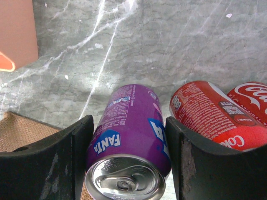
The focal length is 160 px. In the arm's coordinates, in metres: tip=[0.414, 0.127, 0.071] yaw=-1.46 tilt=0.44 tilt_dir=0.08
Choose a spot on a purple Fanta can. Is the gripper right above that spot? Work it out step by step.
Purple Fanta can: pixel (133, 117)
Going straight down, the gripper lands at: (133, 117)
Offset right in the picture ~ 0.000 m
Offset up in the picture ~ 0.009 m
Picture right, in the arm's axes = (cos(yaw), sin(yaw)) = (cos(-1.46), sin(-1.46)) = (0.111, -0.994)
Picture up, in the arm's axes = (-sin(yaw), cos(yaw)) = (0.994, 0.111)
Move = offset right * picture right + offset up * picture up = 0.000 * (0.111, -0.994) + 0.009 * (0.994, 0.111) = (0.009, 0.001) m
New position = tip + move = (0.414, 0.127) + (0.009, 0.001) = (0.423, 0.128) m
Length of the move = sqrt(0.009**2 + 0.001**2) = 0.009 m
Lined up (within 0.02 m)? 0.009 < 0.02, so yes
